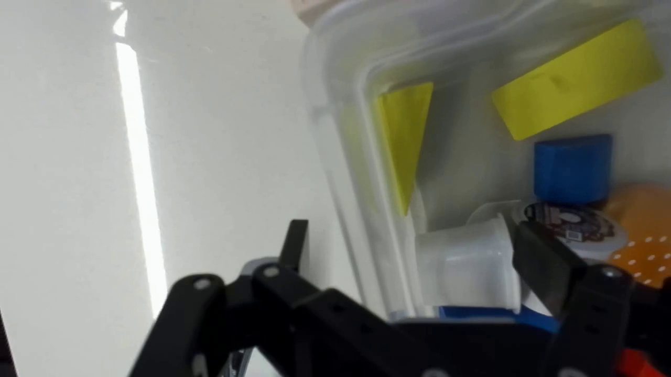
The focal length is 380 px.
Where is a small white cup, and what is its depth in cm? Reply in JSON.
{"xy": [462, 269], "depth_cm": 19.4}
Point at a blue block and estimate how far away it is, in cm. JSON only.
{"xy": [572, 170], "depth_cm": 19.4}
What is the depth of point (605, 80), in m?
0.171
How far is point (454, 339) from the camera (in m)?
0.090
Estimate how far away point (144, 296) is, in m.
0.250
